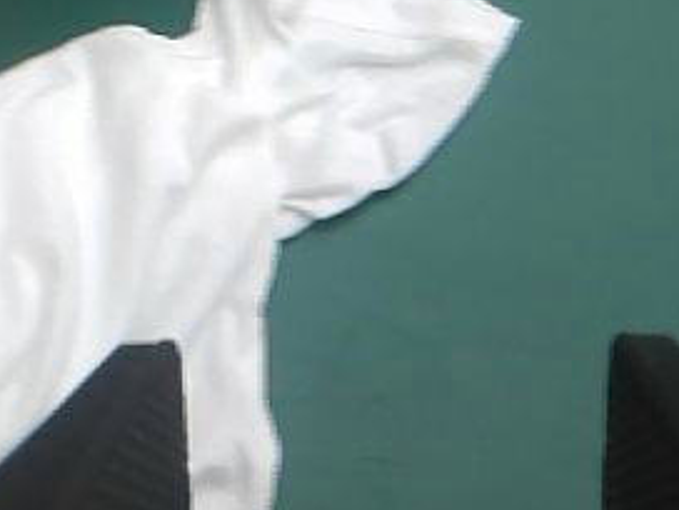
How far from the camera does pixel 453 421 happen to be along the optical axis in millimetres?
463

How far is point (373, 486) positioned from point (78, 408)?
35.7 cm

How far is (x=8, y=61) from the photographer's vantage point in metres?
0.507

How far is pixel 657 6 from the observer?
0.523 meters

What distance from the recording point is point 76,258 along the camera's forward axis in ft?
1.549

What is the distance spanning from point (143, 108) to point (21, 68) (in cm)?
5.3

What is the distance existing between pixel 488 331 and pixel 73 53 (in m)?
0.201

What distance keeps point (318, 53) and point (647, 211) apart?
0.148 meters

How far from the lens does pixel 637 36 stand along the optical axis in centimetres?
51.9

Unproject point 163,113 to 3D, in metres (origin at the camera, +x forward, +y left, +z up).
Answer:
(0.493, 0.071, 0.056)

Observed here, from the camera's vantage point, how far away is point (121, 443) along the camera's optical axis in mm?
100

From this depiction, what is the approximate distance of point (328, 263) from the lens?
1.579ft

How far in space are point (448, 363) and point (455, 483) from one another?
0.141 feet

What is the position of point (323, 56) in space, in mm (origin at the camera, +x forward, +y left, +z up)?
(505, 7, 82)

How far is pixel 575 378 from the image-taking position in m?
0.469

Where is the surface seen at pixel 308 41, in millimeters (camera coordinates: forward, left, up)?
(506, 13, 88)

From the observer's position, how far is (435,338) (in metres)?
0.473

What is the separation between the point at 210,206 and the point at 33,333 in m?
0.079
